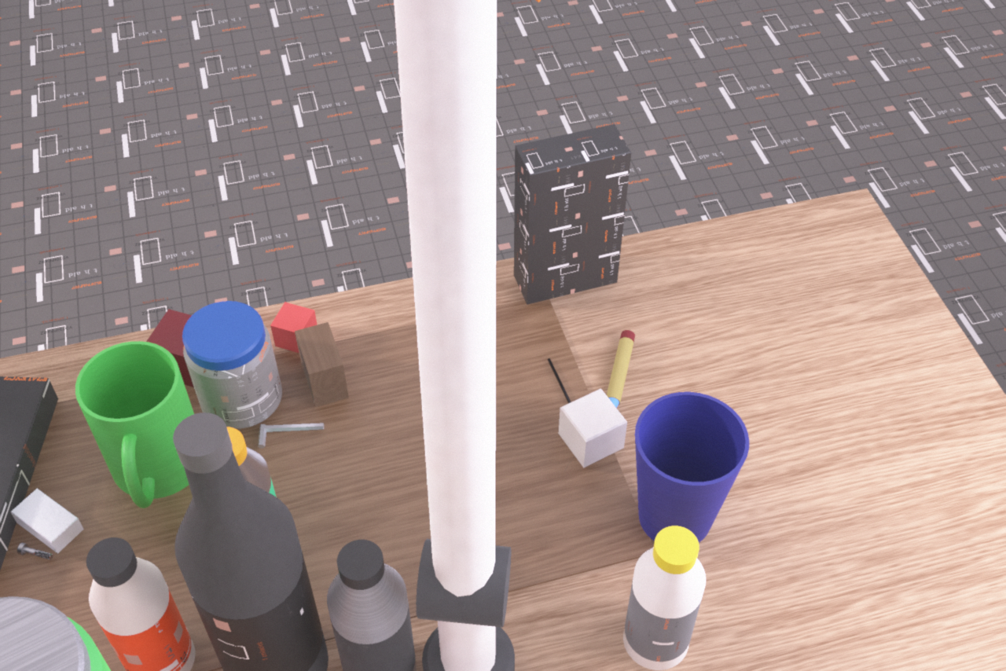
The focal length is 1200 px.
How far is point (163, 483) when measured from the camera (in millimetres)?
982

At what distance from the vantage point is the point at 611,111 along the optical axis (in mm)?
2538

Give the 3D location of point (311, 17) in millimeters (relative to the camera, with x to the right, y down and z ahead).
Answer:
(-440, -732, 2751)

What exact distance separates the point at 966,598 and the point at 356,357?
1.812 ft

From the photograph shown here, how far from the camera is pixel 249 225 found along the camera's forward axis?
2322 mm

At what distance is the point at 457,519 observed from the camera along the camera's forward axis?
27.45 inches

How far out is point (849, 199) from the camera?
1.226 m

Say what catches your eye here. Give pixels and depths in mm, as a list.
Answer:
- mug (144,436): 930 mm
- bottle (370,612): 789 mm

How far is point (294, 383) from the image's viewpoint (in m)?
1.071

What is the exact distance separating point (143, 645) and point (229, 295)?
4.677 ft

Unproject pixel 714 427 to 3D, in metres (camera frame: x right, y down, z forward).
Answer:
(0.165, 0.072, 0.934)

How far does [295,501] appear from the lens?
0.993 meters

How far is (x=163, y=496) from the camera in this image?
0.995 meters

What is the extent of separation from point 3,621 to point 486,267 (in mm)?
272

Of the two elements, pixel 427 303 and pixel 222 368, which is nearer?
pixel 427 303

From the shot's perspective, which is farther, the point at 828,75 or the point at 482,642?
the point at 828,75

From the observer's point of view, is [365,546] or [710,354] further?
[710,354]

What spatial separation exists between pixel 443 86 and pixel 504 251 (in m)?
1.803
